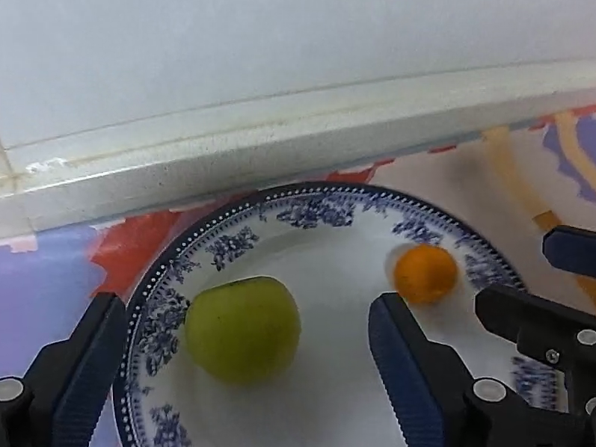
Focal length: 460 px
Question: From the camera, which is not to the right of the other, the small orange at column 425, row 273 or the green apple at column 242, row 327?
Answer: the green apple

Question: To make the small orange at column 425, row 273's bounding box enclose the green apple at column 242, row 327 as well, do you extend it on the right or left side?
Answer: left

